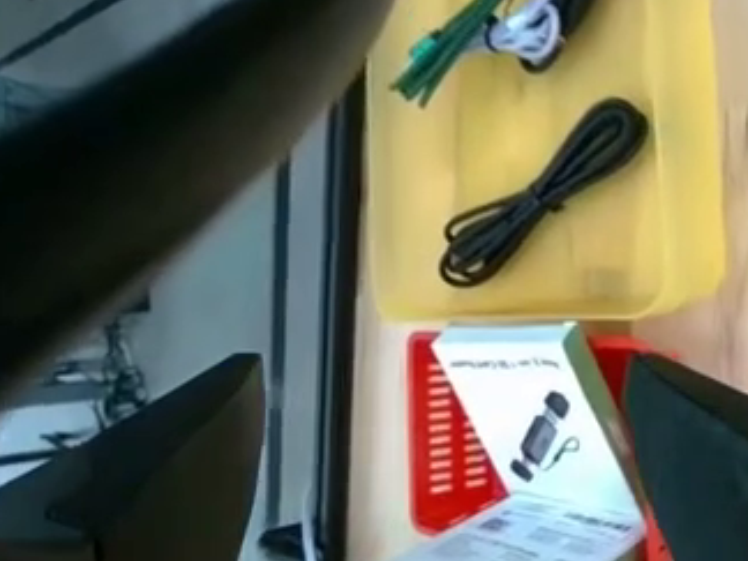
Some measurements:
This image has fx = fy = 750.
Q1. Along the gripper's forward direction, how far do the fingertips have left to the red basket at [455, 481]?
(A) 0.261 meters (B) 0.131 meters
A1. A

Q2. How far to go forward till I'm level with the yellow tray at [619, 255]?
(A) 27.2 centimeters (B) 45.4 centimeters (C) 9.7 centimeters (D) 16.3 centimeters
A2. A

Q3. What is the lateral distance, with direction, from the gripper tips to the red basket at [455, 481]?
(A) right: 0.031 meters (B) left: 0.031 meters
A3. A

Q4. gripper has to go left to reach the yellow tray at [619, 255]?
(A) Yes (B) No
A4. B

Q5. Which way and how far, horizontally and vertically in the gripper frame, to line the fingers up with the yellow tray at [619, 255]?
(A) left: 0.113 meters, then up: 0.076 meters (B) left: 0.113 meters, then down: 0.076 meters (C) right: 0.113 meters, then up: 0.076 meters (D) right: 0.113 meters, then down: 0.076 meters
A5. D

